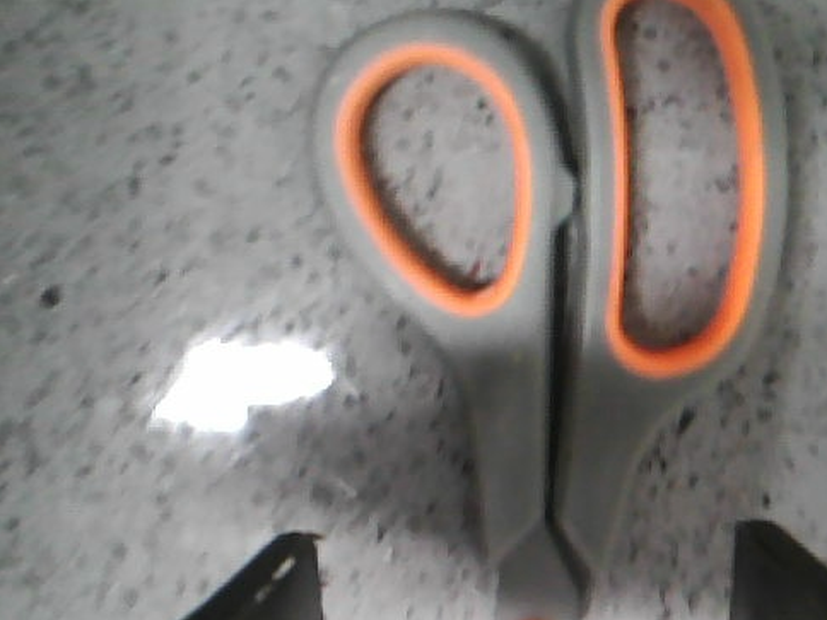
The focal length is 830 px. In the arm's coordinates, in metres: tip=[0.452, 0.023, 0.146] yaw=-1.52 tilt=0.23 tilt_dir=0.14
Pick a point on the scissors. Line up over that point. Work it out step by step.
Scissors: at (564, 395)
Where the gripper would land: (530, 516)
Offset right in the image ≈ 0.007 m
Offset up in the image ≈ 0.022 m
Image right, in the arm's axes = (cos(yaw), sin(yaw)) = (cos(-1.52), sin(-1.52)) = (0.051, -0.999)
Image up, in the arm's axes = (-sin(yaw), cos(yaw)) = (0.999, 0.051)
Move = offset right × image right + offset up × image up = 0.007 × (0.051, -0.999) + 0.022 × (0.999, 0.051) = (0.022, -0.006) m
New position = tip + move = (0.452, 0.023) + (0.022, -0.006) = (0.474, 0.017) m
Distance to move = √(0.022² + (-0.006)²) = 0.023 m
Lined up before the move (within 0.02 m)? 0.023 ≥ 0.02, so no
